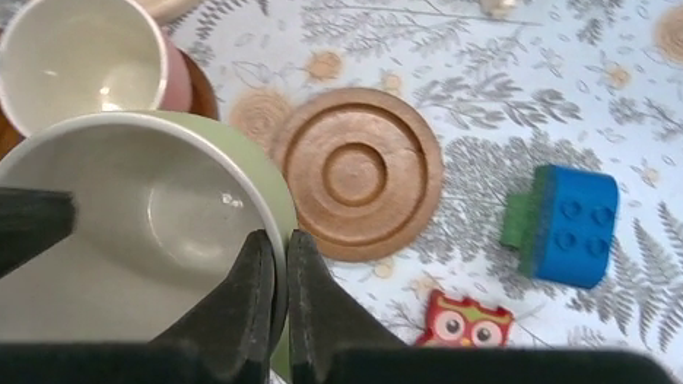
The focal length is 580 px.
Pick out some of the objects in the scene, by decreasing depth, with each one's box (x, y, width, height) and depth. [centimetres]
brown wooden saucer: [271, 88, 173, 173], 36.6 cm
brown wooden saucer: [181, 51, 38, 69], 36.5 cm
red owl toy: [416, 289, 98, 58], 34.5 cm
blue toy block: [531, 165, 88, 124], 28.7 cm

